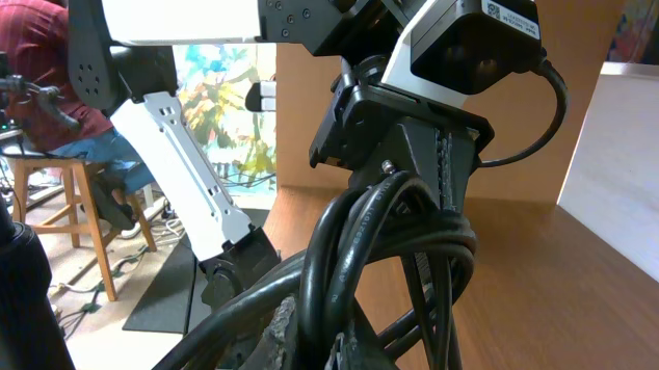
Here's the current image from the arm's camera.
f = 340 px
For the log: distance between the point at x=581, y=222 and the point at x=153, y=71? Reply in plain English. The actual distance between the point at x=581, y=222 and the point at x=153, y=71 is close to 1.010 meters.
Checking: how far is the point at x=581, y=222 from my camera right now? Reply in plain English. The range from the camera to the point at x=581, y=222 is 0.870 meters.
Which has the lower depth value, the point at x=66, y=291 or the point at x=133, y=20? Reply in plain English. Of the two, the point at x=66, y=291 and the point at x=133, y=20, the one nearest the camera is the point at x=133, y=20.
Is the point at x=452, y=235 less than 0.08 meters from the camera? no
